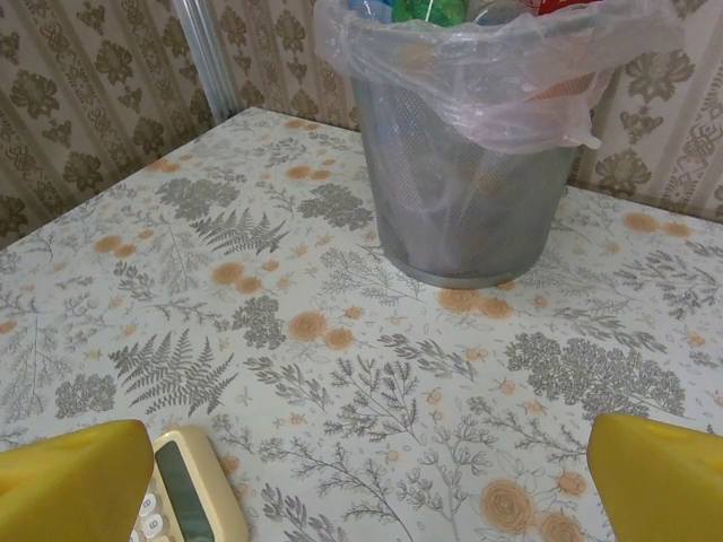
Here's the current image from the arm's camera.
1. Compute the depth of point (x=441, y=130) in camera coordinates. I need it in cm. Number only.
35.4
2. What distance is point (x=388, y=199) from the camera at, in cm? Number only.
45.3
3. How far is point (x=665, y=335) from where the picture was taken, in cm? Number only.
43.4
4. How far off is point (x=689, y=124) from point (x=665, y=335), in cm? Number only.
26.9
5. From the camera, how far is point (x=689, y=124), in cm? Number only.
52.0
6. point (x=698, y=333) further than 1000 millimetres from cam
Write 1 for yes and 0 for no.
0
